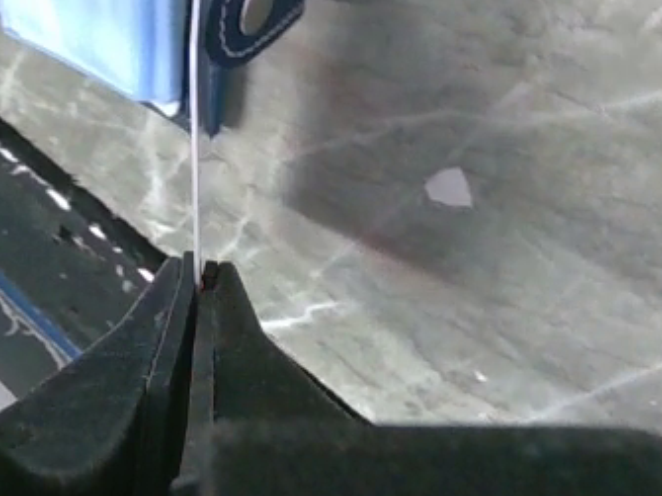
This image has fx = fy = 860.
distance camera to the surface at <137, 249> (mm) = 250
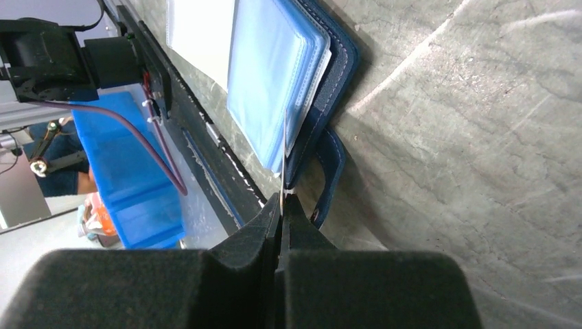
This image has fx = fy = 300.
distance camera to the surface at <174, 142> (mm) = 422
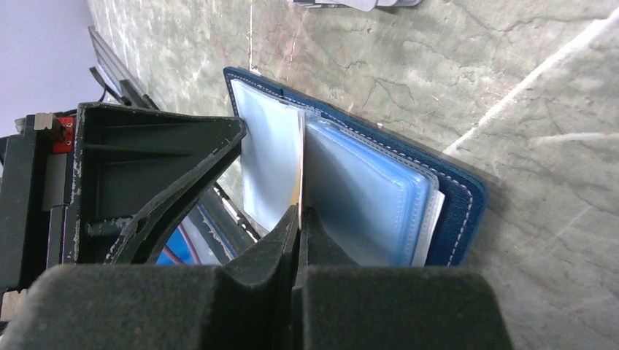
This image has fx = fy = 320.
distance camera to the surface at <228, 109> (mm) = 219
